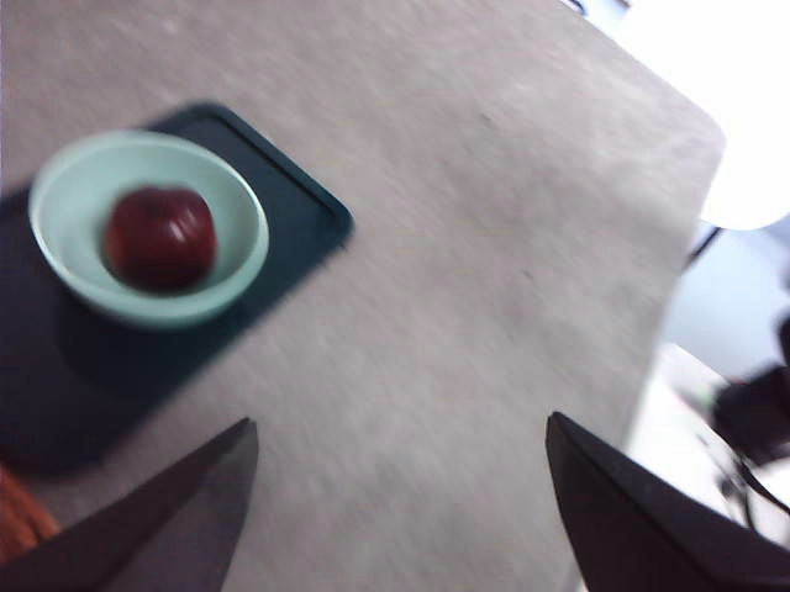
Prompt: How far does the TCP still need to travel forward to reach the level of the bowl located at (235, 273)? Give it in mm. Leave out the unit.
Response: 225

Prompt: how much to nudge the hand left or right for the bowl
Give it in mm. Leave out the unit. Positive means right.
Response: -105

